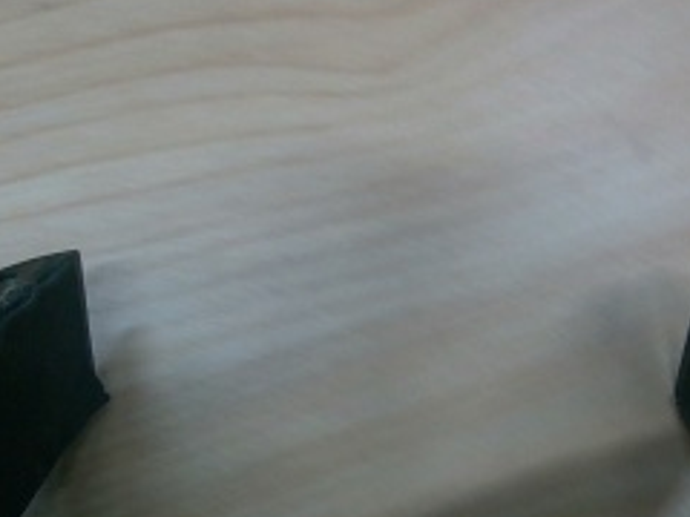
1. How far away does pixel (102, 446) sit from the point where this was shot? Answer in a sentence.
The depth is 9.3 centimetres.
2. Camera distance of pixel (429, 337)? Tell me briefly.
10.1 centimetres from the camera.
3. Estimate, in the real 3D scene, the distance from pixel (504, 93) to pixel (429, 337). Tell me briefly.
About 5.3 centimetres, straight-line.
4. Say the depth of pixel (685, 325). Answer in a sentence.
Pixel (685, 325) sits about 10.4 centimetres away.
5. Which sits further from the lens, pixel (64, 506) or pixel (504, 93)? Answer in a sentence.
I'd go with pixel (504, 93).
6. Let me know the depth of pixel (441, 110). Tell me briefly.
Estimated at 12.0 centimetres.
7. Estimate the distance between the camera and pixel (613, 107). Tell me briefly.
12.2 centimetres, roughly.
